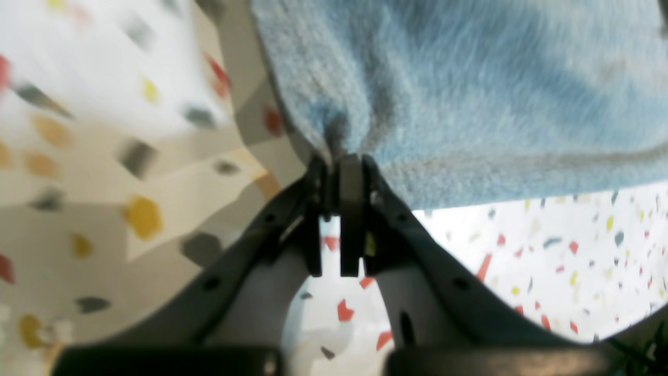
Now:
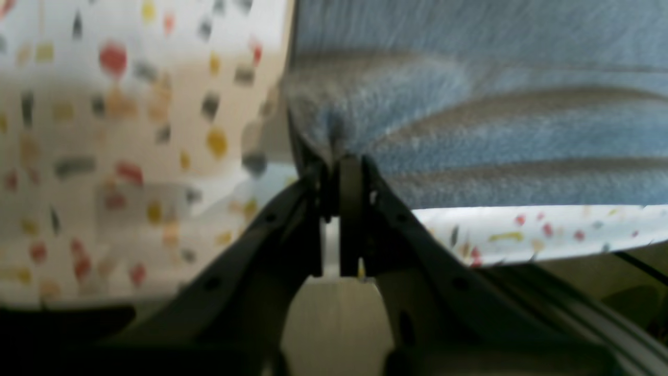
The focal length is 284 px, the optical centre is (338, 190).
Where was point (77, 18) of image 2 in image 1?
out of view
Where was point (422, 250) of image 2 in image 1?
on the gripper
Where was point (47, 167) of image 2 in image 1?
out of view
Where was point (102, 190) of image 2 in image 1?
out of view
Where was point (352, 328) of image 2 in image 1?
out of view
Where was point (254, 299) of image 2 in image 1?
on the gripper
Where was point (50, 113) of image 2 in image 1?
out of view
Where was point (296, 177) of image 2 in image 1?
hidden
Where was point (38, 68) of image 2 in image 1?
out of view
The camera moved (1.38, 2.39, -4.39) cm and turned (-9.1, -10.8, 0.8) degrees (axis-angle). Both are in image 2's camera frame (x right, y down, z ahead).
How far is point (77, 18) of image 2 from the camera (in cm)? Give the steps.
Same point in image 1: out of view, so can't triangulate
Depth ≈ 13.0 cm
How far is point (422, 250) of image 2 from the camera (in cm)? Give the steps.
Same point in image 1: it moves with the camera, so can't triangulate
Depth ≈ 7.1 cm
